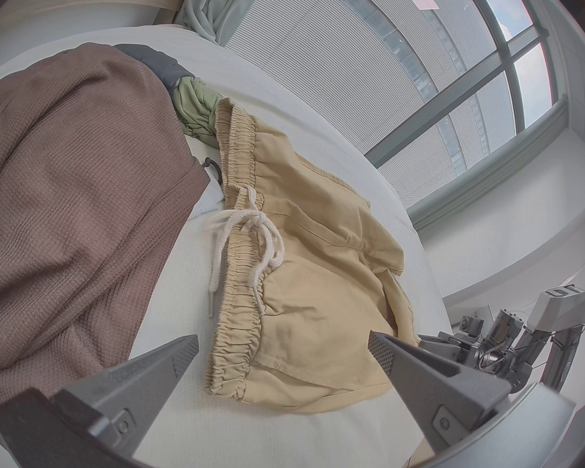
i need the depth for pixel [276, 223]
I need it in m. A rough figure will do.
About 0.20 m.
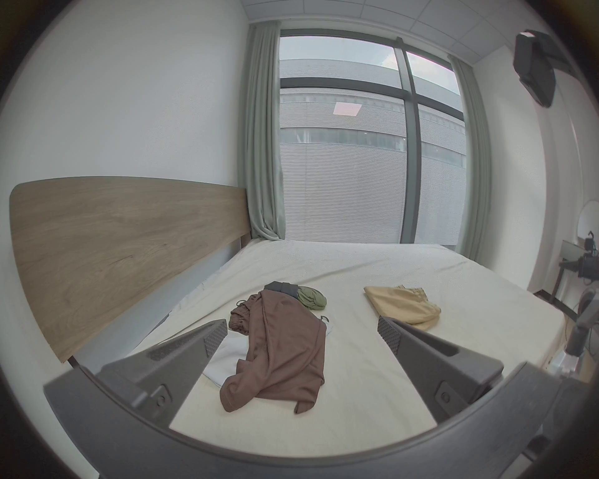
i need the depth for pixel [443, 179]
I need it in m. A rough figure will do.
About 1.33 m.
